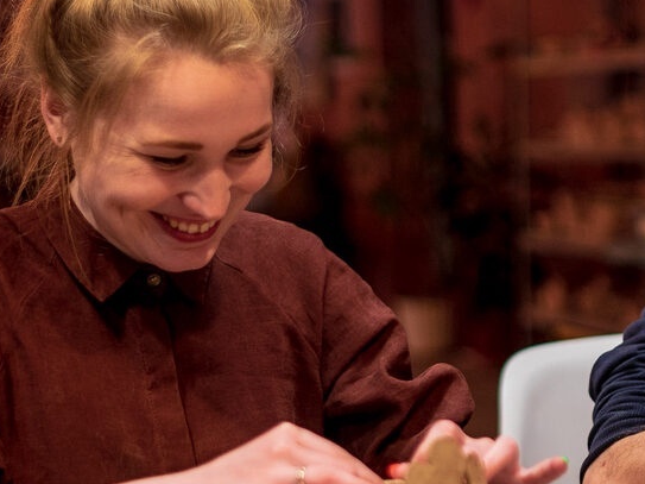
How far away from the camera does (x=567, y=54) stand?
21.9 feet

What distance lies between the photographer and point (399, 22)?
9464 millimetres

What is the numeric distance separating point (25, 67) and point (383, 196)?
6.78 meters

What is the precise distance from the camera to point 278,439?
1.28 meters

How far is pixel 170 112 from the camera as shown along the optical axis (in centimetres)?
145

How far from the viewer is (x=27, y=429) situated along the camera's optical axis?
5.16ft

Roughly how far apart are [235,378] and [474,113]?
6.83 meters

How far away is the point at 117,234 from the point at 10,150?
0.23 m

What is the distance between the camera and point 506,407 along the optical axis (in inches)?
81.2

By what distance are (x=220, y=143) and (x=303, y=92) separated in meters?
0.39

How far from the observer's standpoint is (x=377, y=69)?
31.4 feet

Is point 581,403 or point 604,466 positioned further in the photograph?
point 581,403

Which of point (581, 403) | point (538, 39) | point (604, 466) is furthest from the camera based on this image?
point (538, 39)

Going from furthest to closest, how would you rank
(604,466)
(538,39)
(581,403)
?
(538,39) > (581,403) > (604,466)

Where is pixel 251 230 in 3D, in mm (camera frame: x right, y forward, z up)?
(-76, 1788, 12)

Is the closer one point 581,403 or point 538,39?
point 581,403

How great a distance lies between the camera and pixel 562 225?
6.74m

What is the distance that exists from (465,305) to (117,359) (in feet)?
22.9

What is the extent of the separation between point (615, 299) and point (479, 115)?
2004 millimetres

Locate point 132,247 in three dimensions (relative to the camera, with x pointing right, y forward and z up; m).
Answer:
(-0.18, 1.59, -0.01)

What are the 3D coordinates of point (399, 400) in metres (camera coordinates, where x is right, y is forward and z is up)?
(0.08, 1.67, -0.16)

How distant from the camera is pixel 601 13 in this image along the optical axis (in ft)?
22.9
